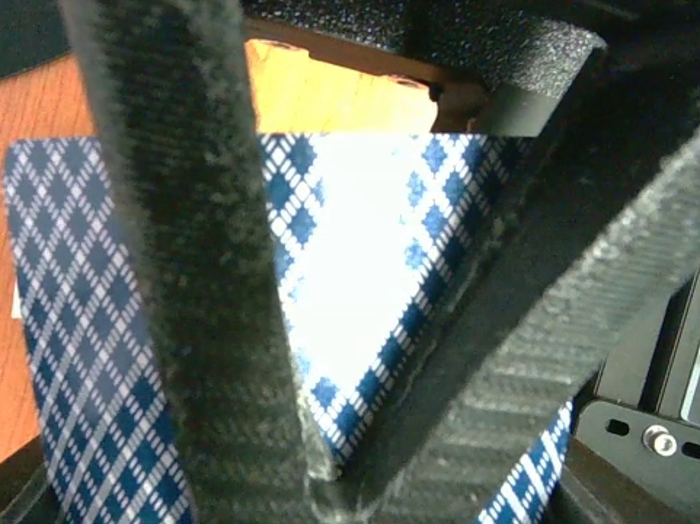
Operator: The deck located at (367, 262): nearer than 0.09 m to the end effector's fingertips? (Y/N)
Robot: Y
